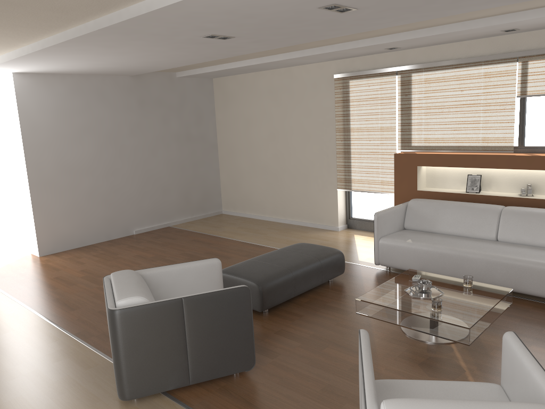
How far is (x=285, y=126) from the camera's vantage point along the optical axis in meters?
7.59

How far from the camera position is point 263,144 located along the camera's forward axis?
8003 mm

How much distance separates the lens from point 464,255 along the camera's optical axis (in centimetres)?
458

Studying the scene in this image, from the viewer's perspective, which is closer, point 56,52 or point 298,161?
point 56,52

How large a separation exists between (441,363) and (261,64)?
4.88 metres

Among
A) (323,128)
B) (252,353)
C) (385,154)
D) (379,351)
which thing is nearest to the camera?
(252,353)

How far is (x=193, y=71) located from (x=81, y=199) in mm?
2700

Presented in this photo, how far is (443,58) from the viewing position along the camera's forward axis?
570 cm

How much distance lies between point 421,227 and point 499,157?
3.83 ft

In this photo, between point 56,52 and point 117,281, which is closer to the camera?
point 117,281

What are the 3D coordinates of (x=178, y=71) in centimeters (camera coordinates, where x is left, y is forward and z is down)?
(157, 791, -223)

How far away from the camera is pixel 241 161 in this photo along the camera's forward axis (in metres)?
8.45

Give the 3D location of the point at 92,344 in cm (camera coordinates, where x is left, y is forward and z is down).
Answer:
(148, 388, 115)

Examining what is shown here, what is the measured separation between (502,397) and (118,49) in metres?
4.41

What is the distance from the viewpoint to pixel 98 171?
7162mm

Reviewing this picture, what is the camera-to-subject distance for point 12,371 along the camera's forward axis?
3507mm

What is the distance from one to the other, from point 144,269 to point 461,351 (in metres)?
2.44

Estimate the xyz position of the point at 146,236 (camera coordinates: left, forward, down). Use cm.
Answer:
(200, 749, 51)

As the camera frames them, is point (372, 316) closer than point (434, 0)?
No

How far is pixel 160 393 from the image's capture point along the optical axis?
312cm

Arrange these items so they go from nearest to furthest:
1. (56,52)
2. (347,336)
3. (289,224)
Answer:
1. (347,336)
2. (56,52)
3. (289,224)

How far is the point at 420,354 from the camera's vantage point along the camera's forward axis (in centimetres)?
344

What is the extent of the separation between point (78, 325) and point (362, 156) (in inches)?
168
